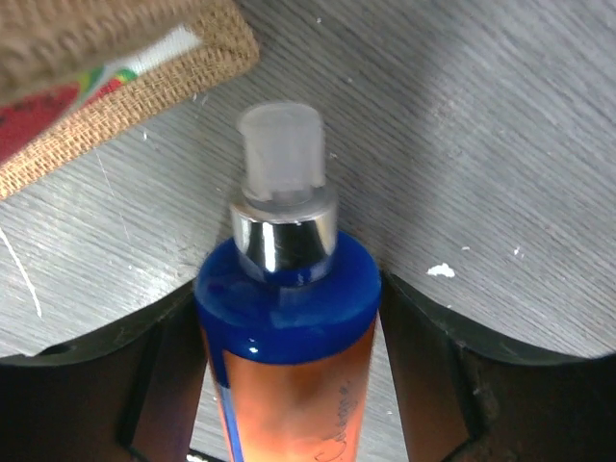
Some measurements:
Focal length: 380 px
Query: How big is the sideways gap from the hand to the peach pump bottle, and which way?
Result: About 0.002 meters to the left, I think.
